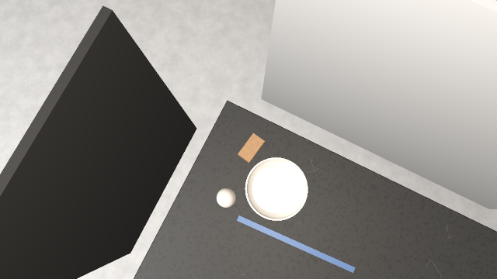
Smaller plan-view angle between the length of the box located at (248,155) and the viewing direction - 34°
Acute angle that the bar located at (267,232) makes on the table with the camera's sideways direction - 24°
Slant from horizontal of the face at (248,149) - 0°
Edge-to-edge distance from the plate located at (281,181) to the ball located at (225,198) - 23 millimetres
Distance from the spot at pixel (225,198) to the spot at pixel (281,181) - 135 millimetres
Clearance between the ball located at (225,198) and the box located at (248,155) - 72 millimetres
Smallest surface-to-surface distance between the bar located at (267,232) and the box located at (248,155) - 119 millimetres
